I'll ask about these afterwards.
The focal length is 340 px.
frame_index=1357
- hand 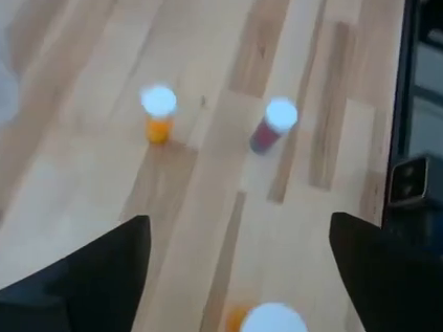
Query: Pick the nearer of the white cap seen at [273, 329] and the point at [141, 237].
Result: point at [141, 237]
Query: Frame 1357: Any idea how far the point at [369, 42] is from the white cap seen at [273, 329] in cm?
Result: 33.6
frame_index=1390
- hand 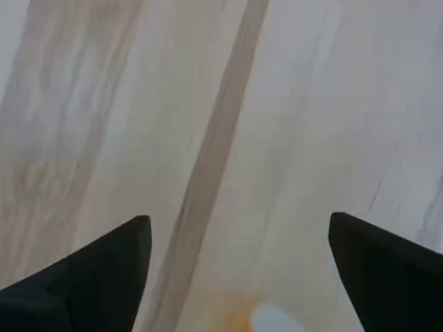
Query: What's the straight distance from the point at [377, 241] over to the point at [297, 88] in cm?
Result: 9.5
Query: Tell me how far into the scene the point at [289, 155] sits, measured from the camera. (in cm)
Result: 16.3
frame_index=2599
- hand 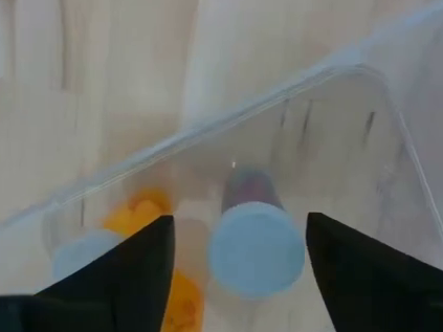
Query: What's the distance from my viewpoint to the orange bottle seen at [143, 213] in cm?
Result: 14.5
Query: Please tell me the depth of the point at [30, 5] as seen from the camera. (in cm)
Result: 13.7
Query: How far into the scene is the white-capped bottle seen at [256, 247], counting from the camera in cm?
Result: 8.5
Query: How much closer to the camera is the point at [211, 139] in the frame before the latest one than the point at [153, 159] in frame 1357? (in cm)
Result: 14.5
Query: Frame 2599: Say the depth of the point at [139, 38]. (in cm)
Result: 13.9
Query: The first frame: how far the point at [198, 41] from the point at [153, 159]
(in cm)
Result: 13.9
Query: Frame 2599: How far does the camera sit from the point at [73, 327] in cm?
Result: 4.5
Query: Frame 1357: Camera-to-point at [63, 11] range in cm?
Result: 33.4
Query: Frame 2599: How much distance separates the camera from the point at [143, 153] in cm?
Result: 14.9
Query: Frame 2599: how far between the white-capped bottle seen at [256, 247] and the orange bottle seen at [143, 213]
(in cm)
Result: 7.3
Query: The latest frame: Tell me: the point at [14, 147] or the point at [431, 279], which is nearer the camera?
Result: point at [431, 279]
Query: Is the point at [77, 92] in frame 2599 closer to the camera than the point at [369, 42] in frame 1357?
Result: Yes
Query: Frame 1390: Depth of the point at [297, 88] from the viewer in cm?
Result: 16.0
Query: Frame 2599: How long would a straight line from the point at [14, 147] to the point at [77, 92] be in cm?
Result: 4.0
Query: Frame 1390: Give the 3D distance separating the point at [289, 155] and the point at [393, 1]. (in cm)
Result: 8.7
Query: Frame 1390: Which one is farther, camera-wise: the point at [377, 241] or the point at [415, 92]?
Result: point at [415, 92]
